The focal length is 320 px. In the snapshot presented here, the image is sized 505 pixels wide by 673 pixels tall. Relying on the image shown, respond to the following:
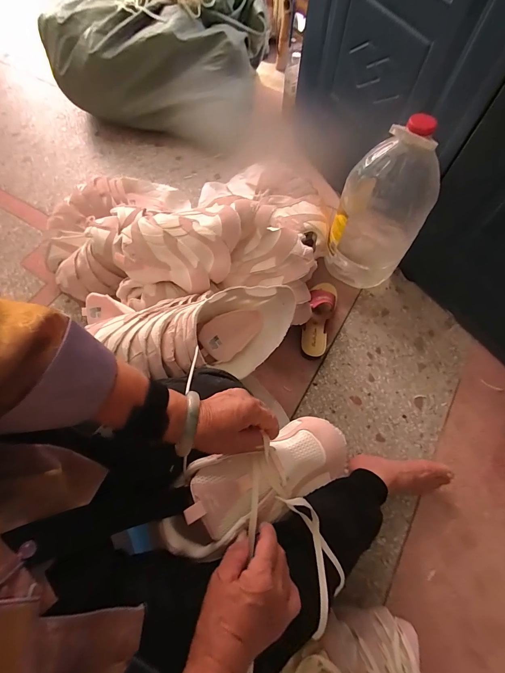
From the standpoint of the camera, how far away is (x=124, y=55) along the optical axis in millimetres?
971

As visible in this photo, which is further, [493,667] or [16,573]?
[493,667]

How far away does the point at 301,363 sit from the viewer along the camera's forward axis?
819 millimetres

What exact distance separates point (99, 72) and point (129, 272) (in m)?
0.79

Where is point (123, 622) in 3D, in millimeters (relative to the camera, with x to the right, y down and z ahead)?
(-114, 254, 283)

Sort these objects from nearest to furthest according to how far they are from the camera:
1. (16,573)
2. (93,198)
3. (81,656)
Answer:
(16,573) → (81,656) → (93,198)

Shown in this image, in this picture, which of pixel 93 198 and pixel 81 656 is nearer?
pixel 81 656

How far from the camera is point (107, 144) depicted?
1.17 metres

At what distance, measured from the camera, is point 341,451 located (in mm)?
410

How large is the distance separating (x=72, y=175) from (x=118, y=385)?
1.12m

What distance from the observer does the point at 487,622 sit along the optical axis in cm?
61.1

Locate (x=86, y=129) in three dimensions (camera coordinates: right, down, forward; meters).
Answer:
(-0.618, -0.773, 1.188)

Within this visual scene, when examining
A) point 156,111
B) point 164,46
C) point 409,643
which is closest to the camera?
point 409,643

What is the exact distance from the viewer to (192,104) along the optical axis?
1106 mm

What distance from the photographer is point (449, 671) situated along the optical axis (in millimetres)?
603

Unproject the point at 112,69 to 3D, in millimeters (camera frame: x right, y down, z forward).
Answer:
(-438, -834, 995)

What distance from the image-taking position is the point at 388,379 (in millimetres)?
812

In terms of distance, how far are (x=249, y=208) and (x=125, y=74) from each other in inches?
30.68

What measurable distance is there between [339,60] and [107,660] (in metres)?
1.22

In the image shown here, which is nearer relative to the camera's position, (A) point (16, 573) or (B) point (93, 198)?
(A) point (16, 573)

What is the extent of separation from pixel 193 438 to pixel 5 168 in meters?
1.30

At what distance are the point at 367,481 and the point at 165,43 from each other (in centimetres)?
133.3

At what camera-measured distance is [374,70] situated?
0.76 m
